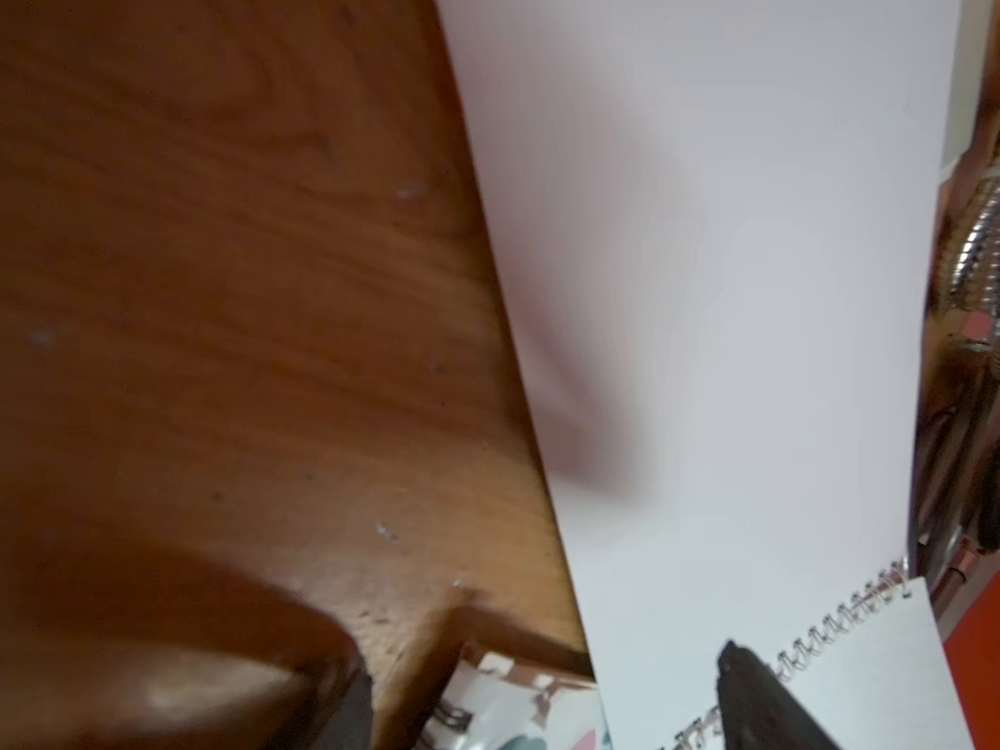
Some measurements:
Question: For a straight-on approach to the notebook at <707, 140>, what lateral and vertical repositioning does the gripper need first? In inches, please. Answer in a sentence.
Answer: I'd say 1.6 inches to the right and 3.5 inches up.

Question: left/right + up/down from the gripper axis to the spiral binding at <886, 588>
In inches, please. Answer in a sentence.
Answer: The alignment correction needed for the spiral binding at <886, 588> in the tool frame is 7.3 inches to the right and 3.9 inches down.

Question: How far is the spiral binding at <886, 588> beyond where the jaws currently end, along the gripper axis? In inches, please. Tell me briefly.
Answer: Roughly 4.6 inches.

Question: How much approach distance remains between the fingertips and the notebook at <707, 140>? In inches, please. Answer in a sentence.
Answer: The notebook at <707, 140> is 2.3 inches ahead.

